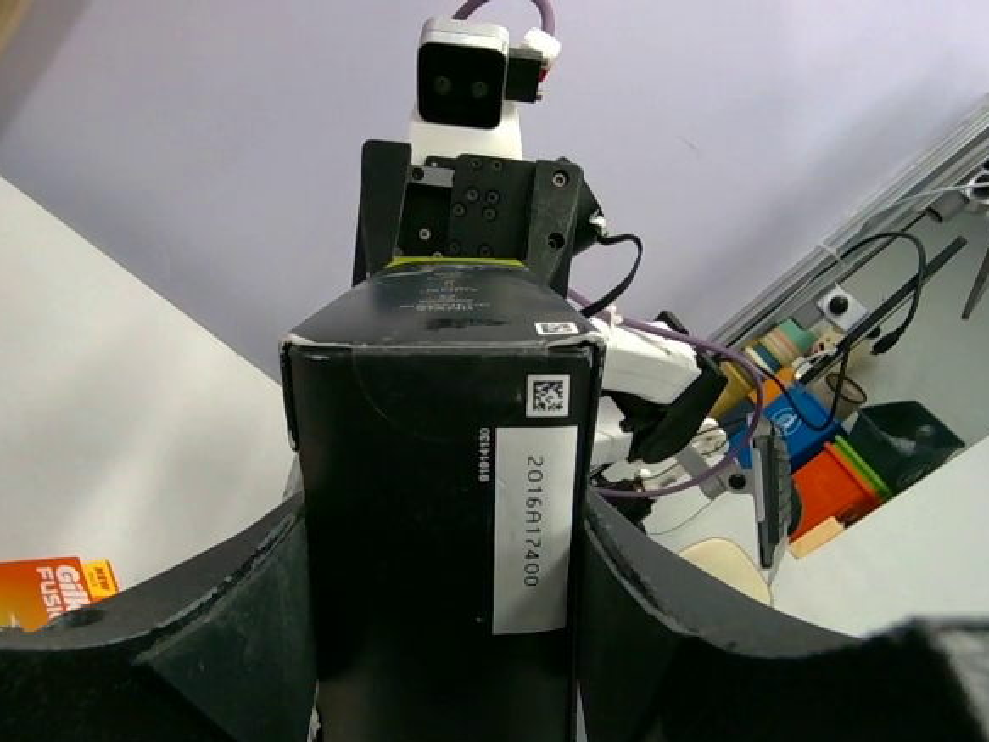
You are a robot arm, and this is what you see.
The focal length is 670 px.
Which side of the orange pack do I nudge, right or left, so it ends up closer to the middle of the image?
Left.
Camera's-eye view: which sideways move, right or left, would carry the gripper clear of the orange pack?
Right.
